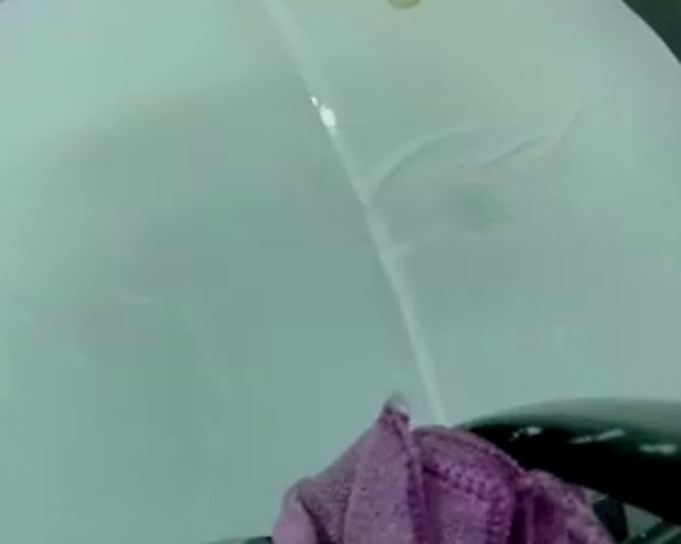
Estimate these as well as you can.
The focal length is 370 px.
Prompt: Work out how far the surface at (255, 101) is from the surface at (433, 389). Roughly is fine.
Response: About 8 in.

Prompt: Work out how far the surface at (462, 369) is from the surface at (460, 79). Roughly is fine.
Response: About 8 in.

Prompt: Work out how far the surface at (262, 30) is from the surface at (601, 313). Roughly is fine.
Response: About 11 in.

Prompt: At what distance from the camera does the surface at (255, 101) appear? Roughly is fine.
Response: About 9 in.

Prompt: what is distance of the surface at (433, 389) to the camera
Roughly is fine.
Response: About 7 in.

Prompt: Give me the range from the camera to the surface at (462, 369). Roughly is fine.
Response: About 7 in.

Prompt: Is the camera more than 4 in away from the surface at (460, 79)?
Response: Yep.

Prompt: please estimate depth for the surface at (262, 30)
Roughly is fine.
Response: About 10 in.

